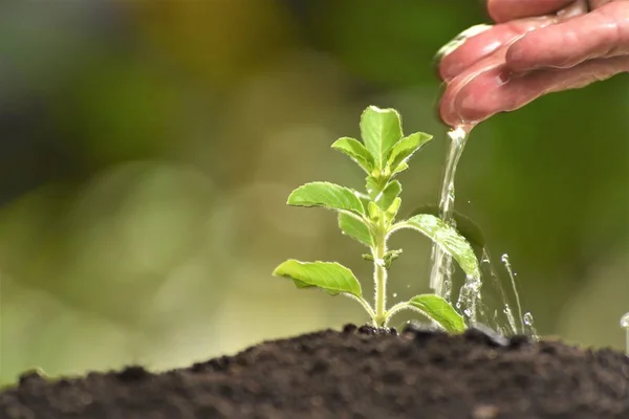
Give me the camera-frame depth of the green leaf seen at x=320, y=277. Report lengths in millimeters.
481 millimeters.
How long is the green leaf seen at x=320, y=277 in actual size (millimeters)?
41 millimeters.
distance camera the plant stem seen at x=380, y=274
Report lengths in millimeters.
490 millimeters.
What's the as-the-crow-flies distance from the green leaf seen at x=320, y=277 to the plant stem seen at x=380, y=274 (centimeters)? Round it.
3 centimeters.
